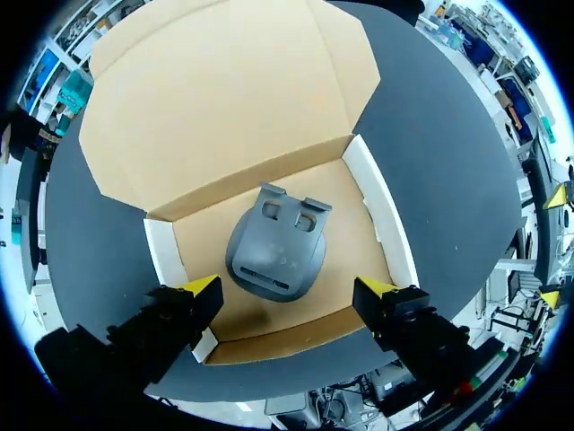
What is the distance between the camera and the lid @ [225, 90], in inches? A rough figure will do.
About 4 in
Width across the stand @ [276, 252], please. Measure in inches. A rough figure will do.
About 3 in
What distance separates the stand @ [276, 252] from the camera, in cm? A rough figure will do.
About 14 cm
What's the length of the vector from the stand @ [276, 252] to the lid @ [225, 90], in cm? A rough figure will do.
About 12 cm
